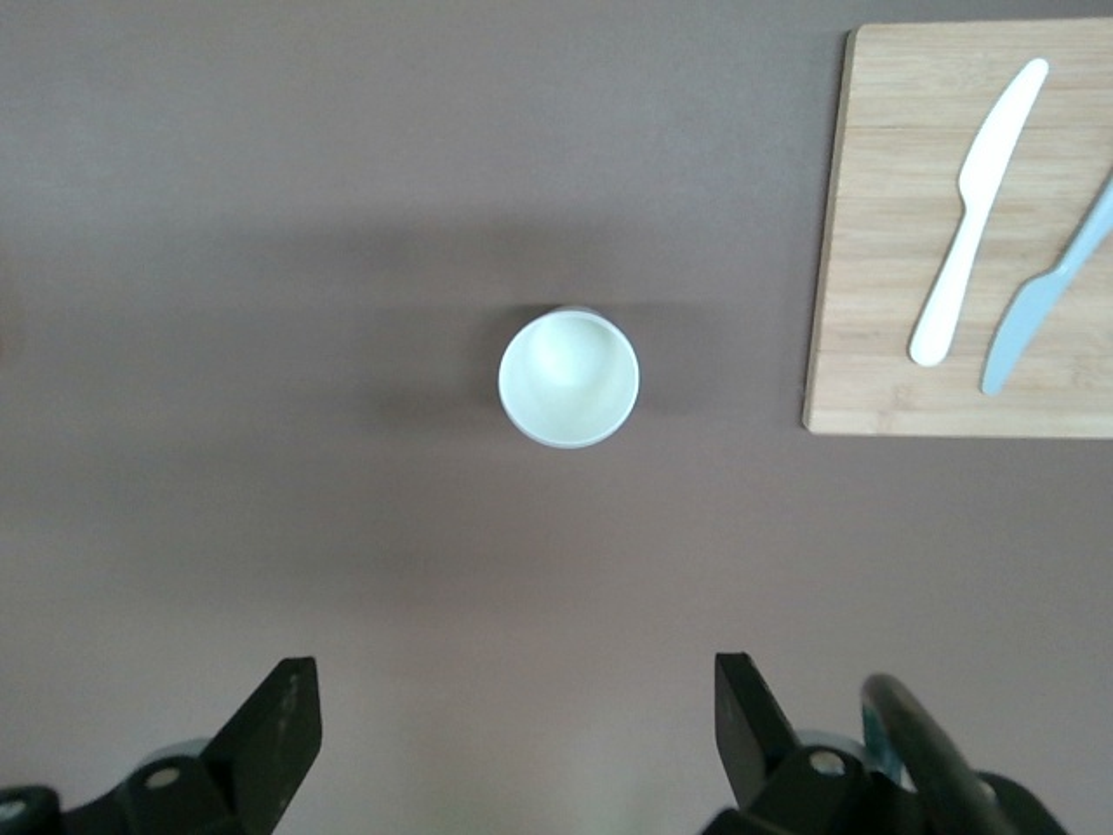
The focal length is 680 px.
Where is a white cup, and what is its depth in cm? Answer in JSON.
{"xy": [569, 364], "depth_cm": 39.2}
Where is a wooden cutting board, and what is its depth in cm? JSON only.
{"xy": [922, 82], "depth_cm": 37.1}
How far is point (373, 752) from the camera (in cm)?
56.3
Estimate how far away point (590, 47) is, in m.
0.39
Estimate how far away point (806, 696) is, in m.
0.52
